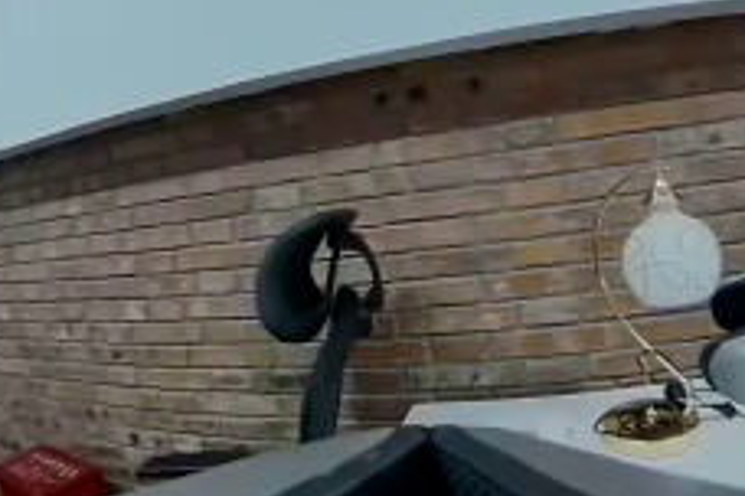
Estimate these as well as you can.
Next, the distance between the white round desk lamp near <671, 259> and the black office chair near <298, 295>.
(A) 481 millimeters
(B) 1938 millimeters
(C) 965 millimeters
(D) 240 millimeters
(A) 481 millimeters
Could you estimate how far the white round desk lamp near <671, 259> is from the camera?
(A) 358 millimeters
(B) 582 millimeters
(B) 582 millimeters
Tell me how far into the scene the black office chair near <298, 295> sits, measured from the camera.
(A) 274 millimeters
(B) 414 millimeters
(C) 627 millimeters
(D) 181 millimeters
(C) 627 millimeters
